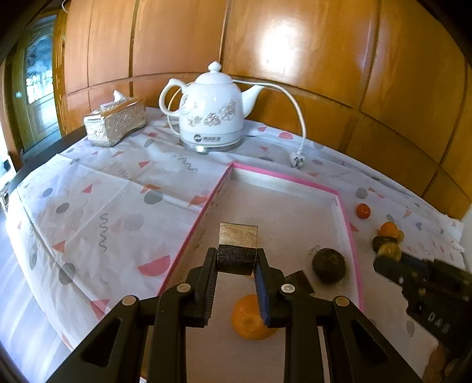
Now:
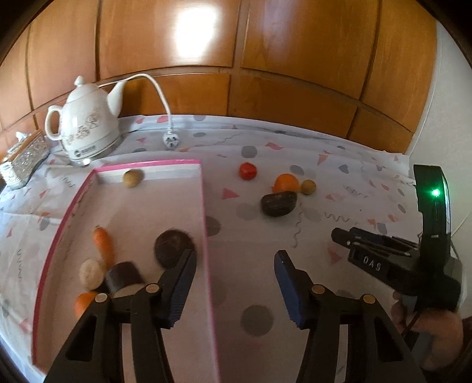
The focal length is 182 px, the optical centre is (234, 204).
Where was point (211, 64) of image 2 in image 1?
[335, 98]
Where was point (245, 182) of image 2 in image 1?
[360, 220]
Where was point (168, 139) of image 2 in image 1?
[296, 159]
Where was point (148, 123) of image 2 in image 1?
[270, 134]
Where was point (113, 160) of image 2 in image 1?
[244, 160]
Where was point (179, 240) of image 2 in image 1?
[337, 259]
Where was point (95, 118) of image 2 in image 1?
[230, 111]
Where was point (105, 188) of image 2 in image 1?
[238, 186]
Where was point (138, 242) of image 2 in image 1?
[289, 252]
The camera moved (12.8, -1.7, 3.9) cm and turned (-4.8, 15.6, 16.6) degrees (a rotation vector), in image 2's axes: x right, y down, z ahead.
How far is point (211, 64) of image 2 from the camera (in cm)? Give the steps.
Same point in image 1: (335, 98)
Lens distortion: too large to triangulate
Depth by eye ≈ 33.3 cm
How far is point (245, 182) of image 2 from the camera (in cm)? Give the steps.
Same point in image 1: (360, 220)
Lens distortion: too large to triangulate
Depth by eye ≈ 28.3 cm
